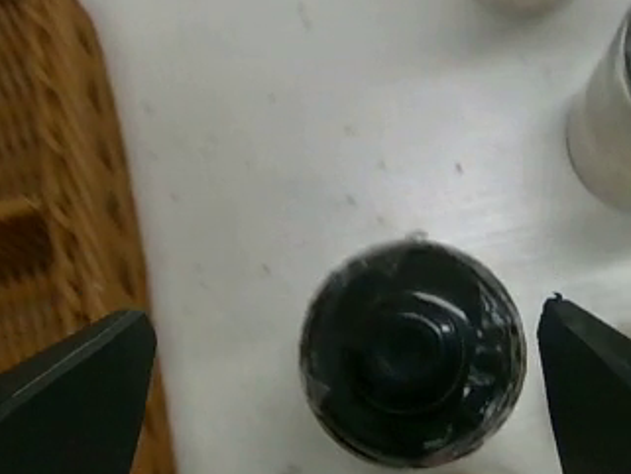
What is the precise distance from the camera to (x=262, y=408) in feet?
0.992

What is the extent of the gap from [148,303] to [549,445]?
0.538ft

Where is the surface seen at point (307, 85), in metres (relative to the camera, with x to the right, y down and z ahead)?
(-0.003, -0.063, 0.324)

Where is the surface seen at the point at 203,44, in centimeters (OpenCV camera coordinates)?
(-4.7, -8.2, 33.3)

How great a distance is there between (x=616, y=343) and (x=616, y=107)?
0.473ft

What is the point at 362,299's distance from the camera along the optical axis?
0.633 feet

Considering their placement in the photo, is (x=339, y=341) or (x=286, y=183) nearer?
(x=339, y=341)

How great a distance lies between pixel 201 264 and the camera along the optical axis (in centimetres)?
31.5

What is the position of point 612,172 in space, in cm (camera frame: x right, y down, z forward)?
(10.7, -2.3, 27.2)

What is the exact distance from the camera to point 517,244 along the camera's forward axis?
11.87 inches

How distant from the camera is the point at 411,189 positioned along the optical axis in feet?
1.019

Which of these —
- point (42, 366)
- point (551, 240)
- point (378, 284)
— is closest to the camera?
point (42, 366)

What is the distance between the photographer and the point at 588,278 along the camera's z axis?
0.970 ft

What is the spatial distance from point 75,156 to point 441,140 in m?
0.141

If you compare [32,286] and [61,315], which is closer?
[61,315]

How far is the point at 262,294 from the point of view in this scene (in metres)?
0.310

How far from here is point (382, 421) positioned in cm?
18.7

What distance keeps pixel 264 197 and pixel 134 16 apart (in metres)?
0.101

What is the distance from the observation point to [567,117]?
0.309 metres

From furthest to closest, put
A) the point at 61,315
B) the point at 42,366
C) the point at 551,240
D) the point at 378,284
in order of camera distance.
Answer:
the point at 551,240 → the point at 61,315 → the point at 378,284 → the point at 42,366

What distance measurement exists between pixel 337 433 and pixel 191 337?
12.7 centimetres

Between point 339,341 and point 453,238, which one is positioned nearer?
point 339,341

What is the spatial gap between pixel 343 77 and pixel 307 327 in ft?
0.492
